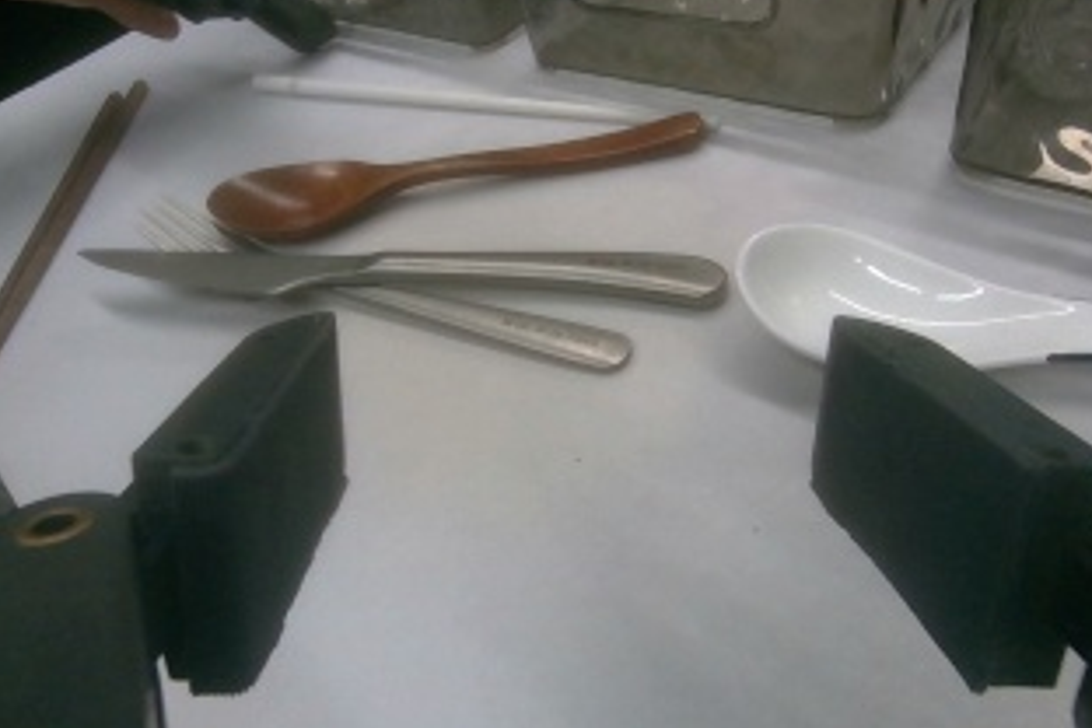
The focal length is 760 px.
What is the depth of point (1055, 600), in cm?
6.7
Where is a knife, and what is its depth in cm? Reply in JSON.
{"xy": [663, 278], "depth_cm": 21.6}
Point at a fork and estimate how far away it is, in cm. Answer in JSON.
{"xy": [589, 348], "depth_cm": 20.7}
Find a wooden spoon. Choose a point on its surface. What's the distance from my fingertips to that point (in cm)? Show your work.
Where the fingertips would meet: pixel (570, 356), depth ≈ 11.2 cm
Wooden spoon: pixel (285, 201), depth ≈ 27.4 cm
Ahead = object depth - fingertip depth = 27.4 - 11.2 = 16.2 cm
Right of the fingertips ≈ -8.9 cm
Down from the fingertips ≈ -4.6 cm
Total distance = √(ahead² + right² + down²) = √(16.2² + (-8.9)² + (-4.6)²) = 19.0 cm
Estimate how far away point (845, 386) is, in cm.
9.2
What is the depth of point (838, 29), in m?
0.23
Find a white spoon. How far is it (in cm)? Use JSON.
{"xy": [817, 271], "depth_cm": 19.1}
